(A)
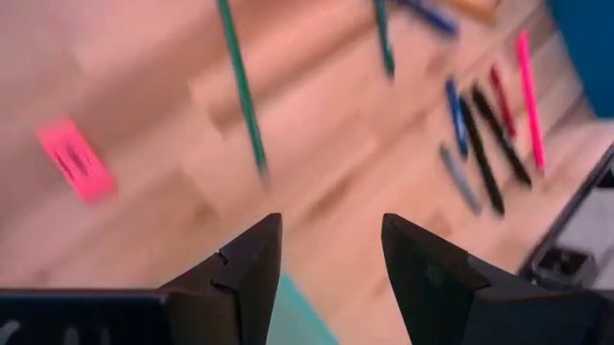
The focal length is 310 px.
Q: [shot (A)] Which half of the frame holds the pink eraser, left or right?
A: left
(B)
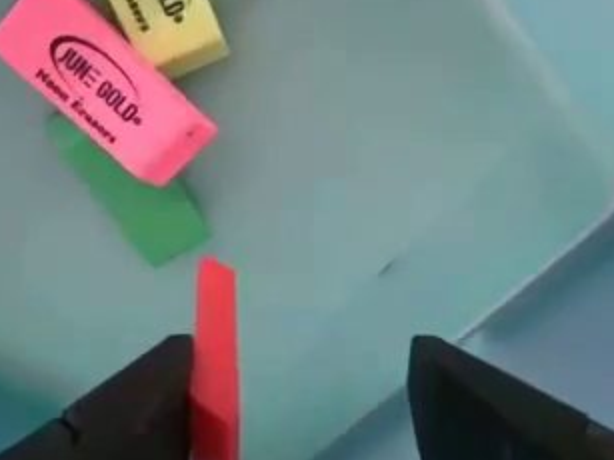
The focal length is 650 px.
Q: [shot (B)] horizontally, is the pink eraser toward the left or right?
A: left
